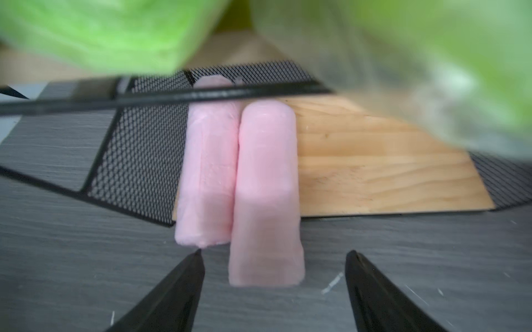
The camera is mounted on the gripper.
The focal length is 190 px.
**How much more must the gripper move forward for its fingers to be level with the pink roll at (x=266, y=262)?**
0.5 in.

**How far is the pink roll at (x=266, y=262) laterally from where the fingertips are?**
Left 0.1 in.

